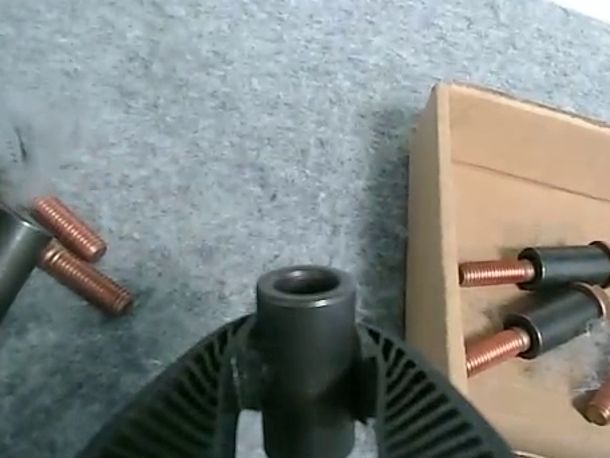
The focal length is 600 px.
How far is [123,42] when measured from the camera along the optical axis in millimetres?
275

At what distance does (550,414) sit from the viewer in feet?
0.69

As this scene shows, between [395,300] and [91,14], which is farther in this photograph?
[91,14]

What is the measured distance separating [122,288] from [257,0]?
0.616ft

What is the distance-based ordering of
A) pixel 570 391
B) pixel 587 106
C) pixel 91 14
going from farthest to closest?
pixel 587 106 → pixel 91 14 → pixel 570 391

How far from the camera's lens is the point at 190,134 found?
0.826 feet

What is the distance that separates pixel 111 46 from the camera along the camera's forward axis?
0.891ft

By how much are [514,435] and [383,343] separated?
0.11 metres

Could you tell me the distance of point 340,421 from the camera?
11.4 centimetres

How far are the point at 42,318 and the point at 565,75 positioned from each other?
1.018 feet

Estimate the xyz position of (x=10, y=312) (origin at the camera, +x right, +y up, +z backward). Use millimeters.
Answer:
(-90, -25, -191)

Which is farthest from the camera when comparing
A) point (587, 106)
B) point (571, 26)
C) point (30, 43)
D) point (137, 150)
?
point (571, 26)

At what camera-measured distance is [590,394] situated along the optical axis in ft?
0.71

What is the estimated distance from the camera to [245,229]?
22.9 centimetres

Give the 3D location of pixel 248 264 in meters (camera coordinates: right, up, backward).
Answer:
(-0.021, -0.013, -0.220)

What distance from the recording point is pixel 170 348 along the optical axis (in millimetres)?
195

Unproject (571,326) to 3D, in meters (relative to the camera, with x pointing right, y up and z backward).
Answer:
(0.099, -0.036, -0.220)

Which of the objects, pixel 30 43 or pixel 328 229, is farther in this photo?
pixel 30 43

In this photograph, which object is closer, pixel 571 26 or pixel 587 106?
pixel 587 106

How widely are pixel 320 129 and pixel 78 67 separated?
10.5cm

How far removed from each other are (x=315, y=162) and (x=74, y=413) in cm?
13.4

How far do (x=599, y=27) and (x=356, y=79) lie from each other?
0.693ft

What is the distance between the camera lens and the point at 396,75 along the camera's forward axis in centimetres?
31.1
